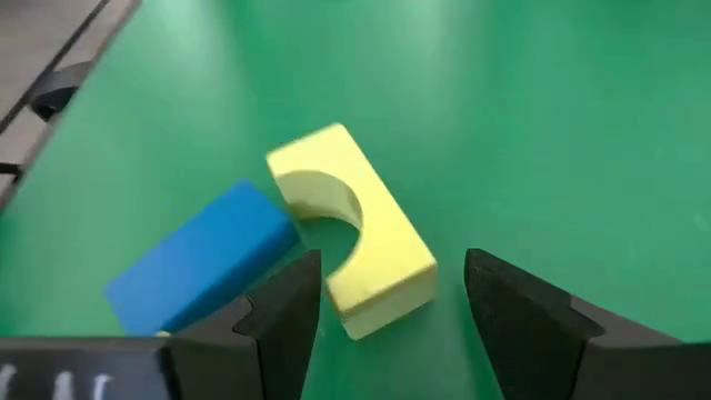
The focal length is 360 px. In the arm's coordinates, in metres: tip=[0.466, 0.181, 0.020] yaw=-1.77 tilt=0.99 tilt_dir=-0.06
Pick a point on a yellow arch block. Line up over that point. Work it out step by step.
Yellow arch block: pixel (383, 237)
Spot straight below the gripper: (391, 263)
Offset right in the picture: about -0.001 m
Offset up in the picture: about 0.003 m
Picture right, in the arm's axes = (cos(yaw), sin(yaw)) = (cos(-1.77), sin(-1.77)) = (-0.198, -0.980)
Picture up, in the arm's axes = (-sin(yaw), cos(yaw)) = (0.980, -0.198)
Move = offset right * picture right + offset up * picture up = -0.001 * (-0.198, -0.980) + 0.003 * (0.980, -0.198) = (0.003, 0.000) m
Target = tip + move = (0.466, 0.181) + (0.003, 0.000) = (0.469, 0.181) m
Length of the move = sqrt(0.003^2 + 0.000^2) = 0.003 m
Lined up to begin with (within 0.02 m)? 0.003 < 0.02, so yes
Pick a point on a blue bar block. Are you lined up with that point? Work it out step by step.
Blue bar block: pixel (198, 258)
Spot straight below the gripper: (391, 263)
Offset right in the picture: about -0.066 m
Offset up in the picture: about 0.007 m
Picture right, in the arm's axes = (cos(yaw), sin(yaw)) = (cos(-1.77), sin(-1.77)) = (-0.198, -0.980)
Picture up, in the arm's axes = (-sin(yaw), cos(yaw)) = (0.980, -0.198)
Move = offset right * picture right + offset up * picture up = -0.066 * (-0.198, -0.980) + 0.007 * (0.980, -0.198) = (0.020, 0.063) m
Target = tip + move = (0.466, 0.181) + (0.020, 0.063) = (0.486, 0.244) m
Length of the move = sqrt(0.020^2 + 0.063^2) = 0.066 m
Lined up (within 0.02 m)? 0.066 >= 0.02, so no
